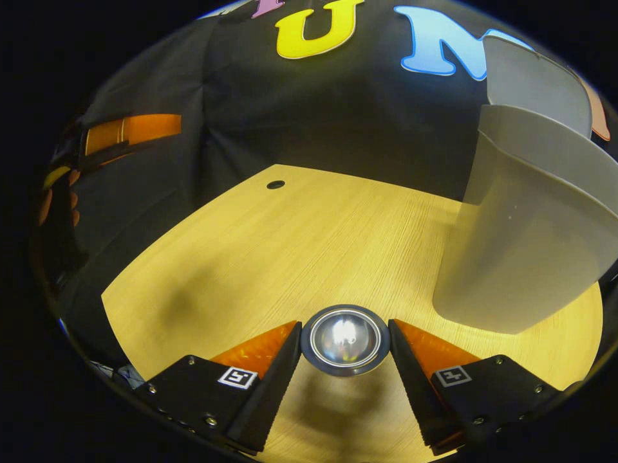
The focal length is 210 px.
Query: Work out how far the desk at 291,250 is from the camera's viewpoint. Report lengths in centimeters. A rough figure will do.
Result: It's 35 centimeters away.
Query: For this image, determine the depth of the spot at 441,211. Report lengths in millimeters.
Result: Roughly 376 millimeters.
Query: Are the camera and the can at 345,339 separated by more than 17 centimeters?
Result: no
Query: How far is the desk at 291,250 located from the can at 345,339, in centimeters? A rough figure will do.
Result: Straight line: 25 centimeters.
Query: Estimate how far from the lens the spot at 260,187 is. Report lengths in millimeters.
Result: It's roughly 563 millimeters from the lens.
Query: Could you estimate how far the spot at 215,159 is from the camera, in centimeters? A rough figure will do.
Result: Depth: 71 centimeters.
